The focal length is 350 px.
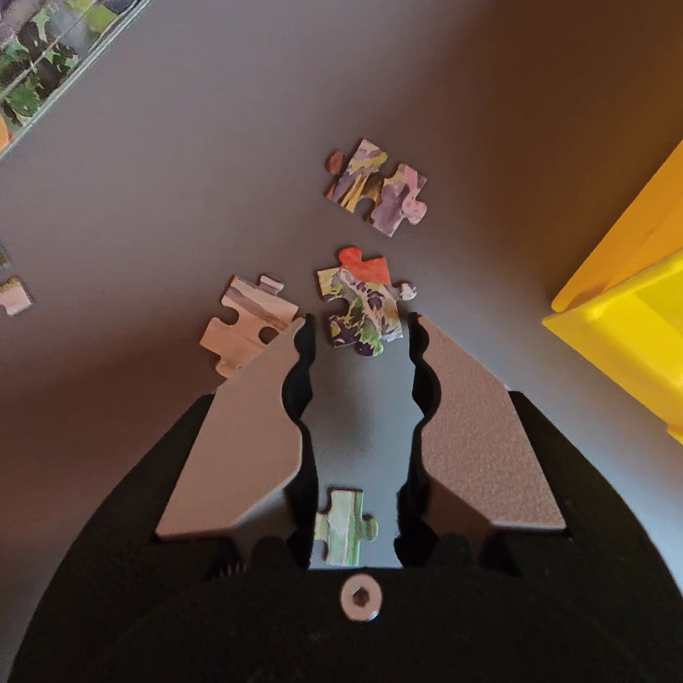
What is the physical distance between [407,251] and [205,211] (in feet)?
0.295

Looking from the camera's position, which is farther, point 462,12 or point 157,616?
point 462,12

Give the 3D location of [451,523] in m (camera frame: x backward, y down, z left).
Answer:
(-0.066, 0.035, -0.022)

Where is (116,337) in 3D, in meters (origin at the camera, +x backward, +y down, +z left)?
(-0.160, -0.001, 0.095)

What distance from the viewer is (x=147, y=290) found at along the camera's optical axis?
160 mm

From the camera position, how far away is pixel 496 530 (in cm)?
6.0

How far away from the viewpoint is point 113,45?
167 millimetres

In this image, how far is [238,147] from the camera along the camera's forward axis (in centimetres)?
16.2

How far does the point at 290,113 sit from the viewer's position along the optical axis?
0.162 meters

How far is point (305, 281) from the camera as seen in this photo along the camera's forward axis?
15.8cm

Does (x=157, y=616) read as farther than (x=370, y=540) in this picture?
No

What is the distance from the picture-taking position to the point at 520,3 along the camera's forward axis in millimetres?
159

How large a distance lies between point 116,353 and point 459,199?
16.3cm

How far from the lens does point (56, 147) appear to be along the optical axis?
16.6cm

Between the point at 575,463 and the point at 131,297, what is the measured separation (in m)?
0.171

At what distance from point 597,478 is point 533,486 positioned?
1.4cm

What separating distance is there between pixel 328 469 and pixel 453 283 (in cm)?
9.8

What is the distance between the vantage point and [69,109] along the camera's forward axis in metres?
0.166

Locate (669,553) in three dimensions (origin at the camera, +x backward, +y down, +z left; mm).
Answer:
(-140, 92, -142)
